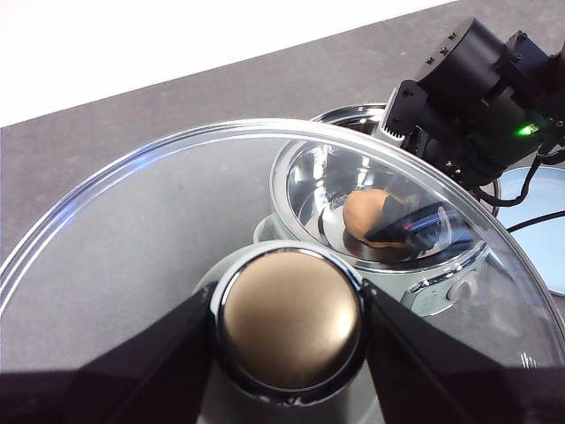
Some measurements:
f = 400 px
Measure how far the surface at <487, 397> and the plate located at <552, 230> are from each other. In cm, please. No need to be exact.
About 56 cm.
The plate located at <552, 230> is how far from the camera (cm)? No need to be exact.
About 53 cm.
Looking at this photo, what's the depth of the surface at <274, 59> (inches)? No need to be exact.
About 33 in.
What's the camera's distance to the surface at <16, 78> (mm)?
About 693 mm.
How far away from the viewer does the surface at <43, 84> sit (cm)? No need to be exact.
About 72 cm.
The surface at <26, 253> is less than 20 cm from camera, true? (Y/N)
Y.
